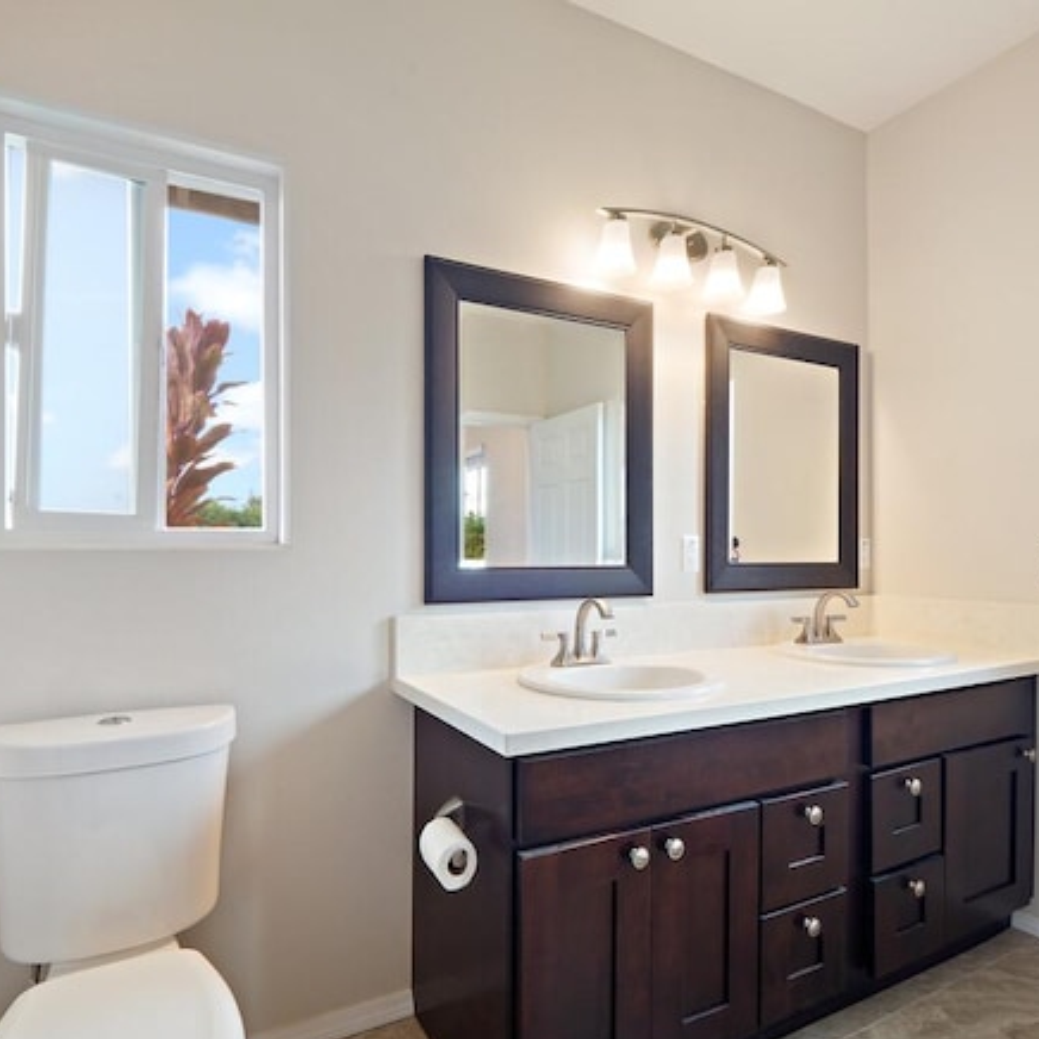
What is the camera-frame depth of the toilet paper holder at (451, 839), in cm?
127.6
